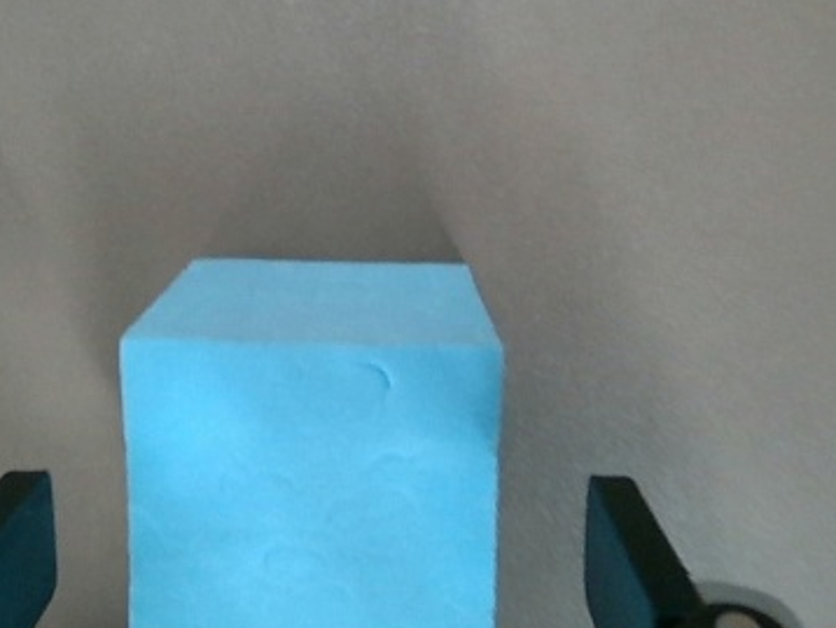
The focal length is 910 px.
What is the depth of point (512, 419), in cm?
20.7
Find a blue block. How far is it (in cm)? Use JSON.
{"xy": [314, 398], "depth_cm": 14.7}
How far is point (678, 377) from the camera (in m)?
0.20
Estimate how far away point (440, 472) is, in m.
0.15
